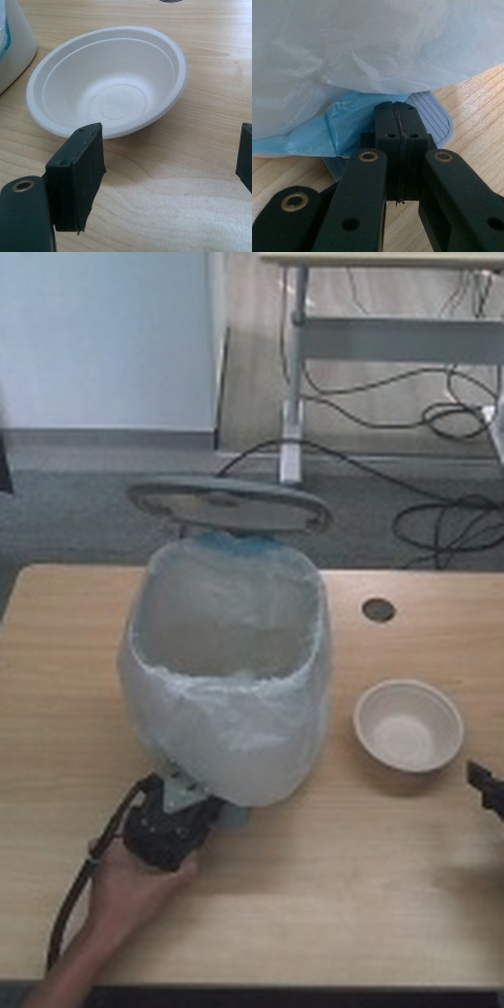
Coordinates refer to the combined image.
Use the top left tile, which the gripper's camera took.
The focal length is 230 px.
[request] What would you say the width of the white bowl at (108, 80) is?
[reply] approx. 5.2 inches
